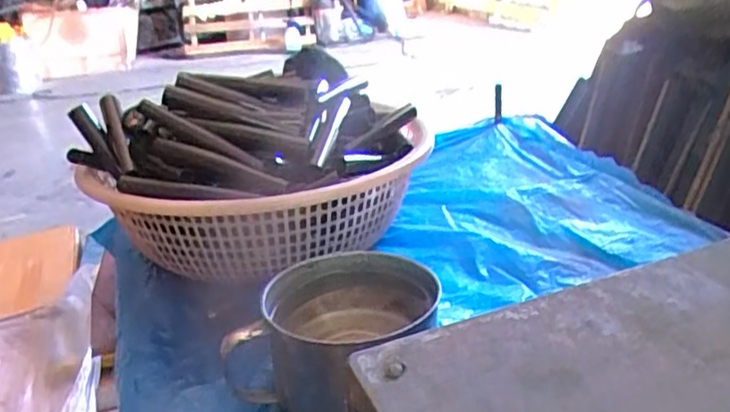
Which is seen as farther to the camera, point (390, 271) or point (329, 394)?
point (390, 271)

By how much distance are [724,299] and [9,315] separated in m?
1.39

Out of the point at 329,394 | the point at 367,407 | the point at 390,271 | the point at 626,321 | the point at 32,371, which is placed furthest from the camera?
the point at 32,371

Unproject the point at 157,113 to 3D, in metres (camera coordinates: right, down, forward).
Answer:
(-0.208, -0.093, 0.641)

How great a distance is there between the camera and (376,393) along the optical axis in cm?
29.1

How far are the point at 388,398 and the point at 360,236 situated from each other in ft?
1.36

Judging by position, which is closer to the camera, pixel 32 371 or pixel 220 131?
pixel 220 131

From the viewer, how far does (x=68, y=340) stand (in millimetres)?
1230

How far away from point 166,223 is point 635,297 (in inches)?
17.39

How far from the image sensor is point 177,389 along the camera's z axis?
542 mm

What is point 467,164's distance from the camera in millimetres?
946

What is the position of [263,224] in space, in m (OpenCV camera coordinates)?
(-0.097, 0.018, 0.611)

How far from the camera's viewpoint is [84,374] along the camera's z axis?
3.621 feet

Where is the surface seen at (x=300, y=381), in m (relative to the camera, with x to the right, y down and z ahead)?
(-0.048, 0.131, 0.476)

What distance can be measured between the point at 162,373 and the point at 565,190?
546 millimetres

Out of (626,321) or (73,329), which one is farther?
(73,329)

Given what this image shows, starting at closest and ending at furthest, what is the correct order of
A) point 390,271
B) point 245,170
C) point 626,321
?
point 626,321
point 390,271
point 245,170

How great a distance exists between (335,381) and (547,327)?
185 millimetres

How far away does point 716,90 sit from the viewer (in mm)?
1093

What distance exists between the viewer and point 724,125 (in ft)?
3.62

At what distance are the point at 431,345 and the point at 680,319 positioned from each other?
0.13m

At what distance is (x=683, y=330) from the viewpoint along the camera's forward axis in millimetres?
316

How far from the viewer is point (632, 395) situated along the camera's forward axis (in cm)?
28.0
